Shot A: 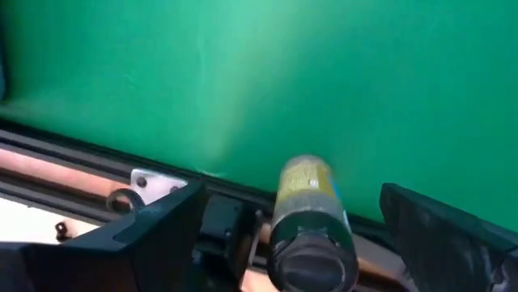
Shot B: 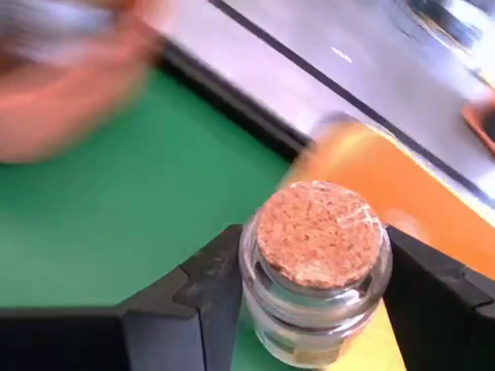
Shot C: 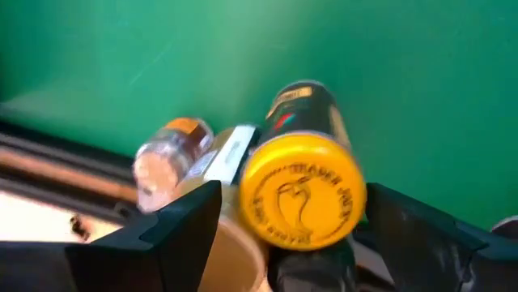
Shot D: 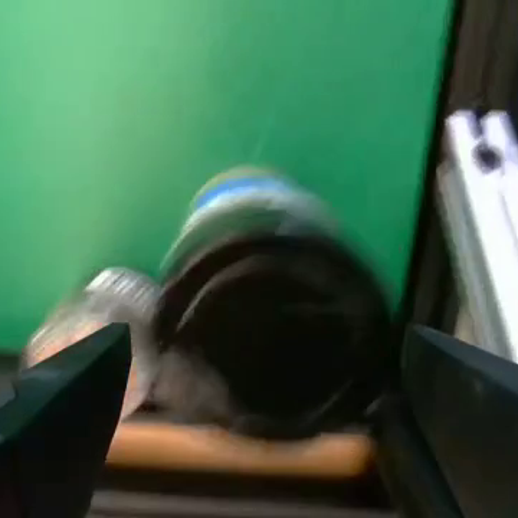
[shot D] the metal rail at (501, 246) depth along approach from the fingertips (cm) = 3.8
